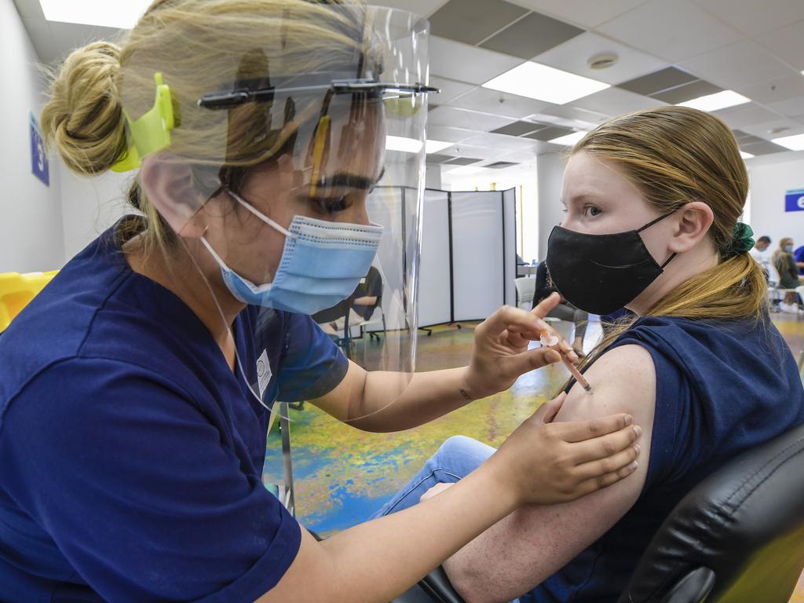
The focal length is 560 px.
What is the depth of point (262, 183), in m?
0.358
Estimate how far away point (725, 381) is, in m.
0.385
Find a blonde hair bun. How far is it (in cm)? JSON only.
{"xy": [86, 109], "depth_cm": 37.6}
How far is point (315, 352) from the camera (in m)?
0.553
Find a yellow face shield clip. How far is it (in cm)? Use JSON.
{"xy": [148, 129], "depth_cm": 34.5}
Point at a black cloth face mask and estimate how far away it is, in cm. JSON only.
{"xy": [601, 268], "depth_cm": 53.0}
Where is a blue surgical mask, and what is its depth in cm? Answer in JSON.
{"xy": [308, 264], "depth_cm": 38.8}
